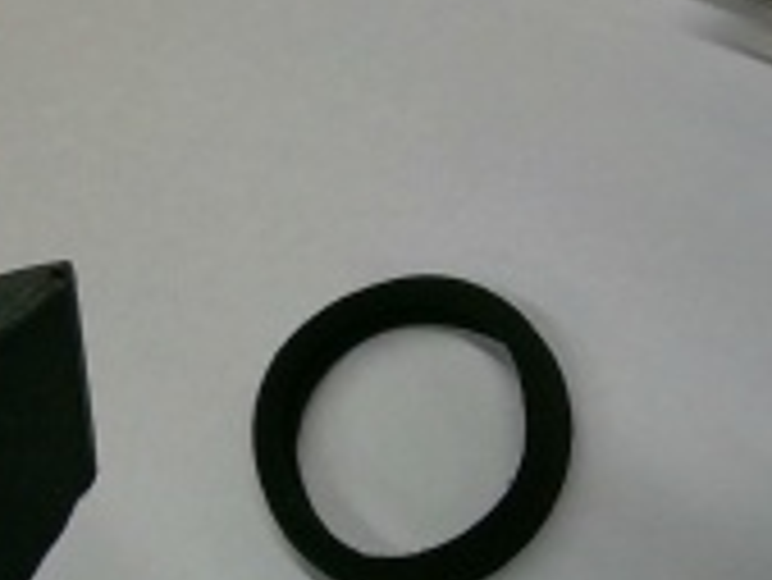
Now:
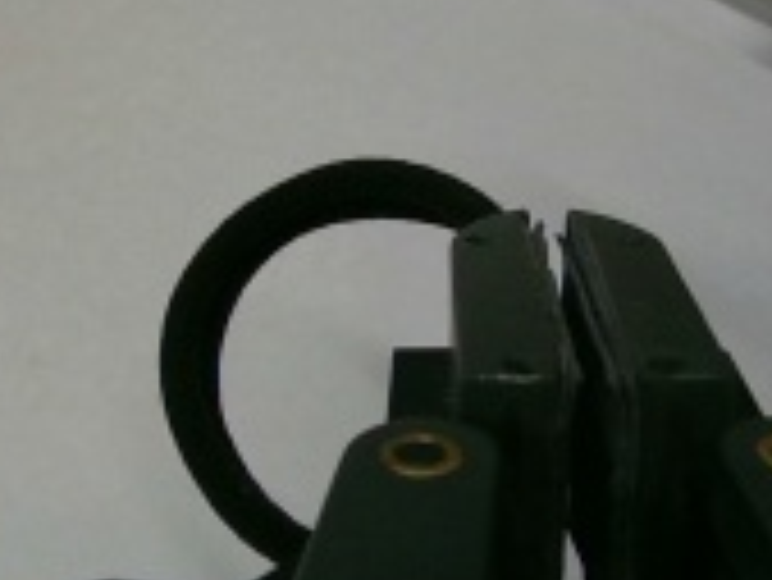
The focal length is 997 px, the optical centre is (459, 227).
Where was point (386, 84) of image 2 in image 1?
[334, 78]
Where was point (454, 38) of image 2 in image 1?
[402, 34]
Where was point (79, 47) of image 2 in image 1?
[47, 62]
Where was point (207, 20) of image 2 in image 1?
[168, 31]
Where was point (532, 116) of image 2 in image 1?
[474, 99]
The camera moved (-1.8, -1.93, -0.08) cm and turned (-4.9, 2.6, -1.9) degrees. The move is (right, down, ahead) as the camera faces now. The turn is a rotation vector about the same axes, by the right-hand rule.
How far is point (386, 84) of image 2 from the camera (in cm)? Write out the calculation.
Match in image 1: (334, 78)
Lens distortion: small
Without the rotation = (334, 78) rotated by (4.9, -2.6, 1.9) degrees = (292, -17)
Disparity in y = -17 − 84 = -101 px
Pixels from centre = -17 − 227 = -244 px
Depth = (focal length × move down − pixels from centre × move ahead) / disparity = (997 × (-1.93) − (-244) × (-0.08)) / (-101) = (-1924.21 − 19.52) / (-101) = -1943.73 / (-101) = 19.2 cm
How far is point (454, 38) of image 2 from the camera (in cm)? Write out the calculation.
Match in image 1: (402, 34)
Lens distortion: small
Without the rotation = (402, 34) rotated by (4.9, -2.6, 1.9) degrees = (363, -60)
Disparity in y = -60 − 38 = -98 px
Pixels from centre = -60 − 227 = -287 px
Depth = (focal length × move down − pixels from centre × move ahead) / disparity = (997 × (-1.93) − (-287) × (-0.08)) / (-98) = (-1924.21 − 22.96) / (-98) = -1947.17 / (-98) = 19.9 cm
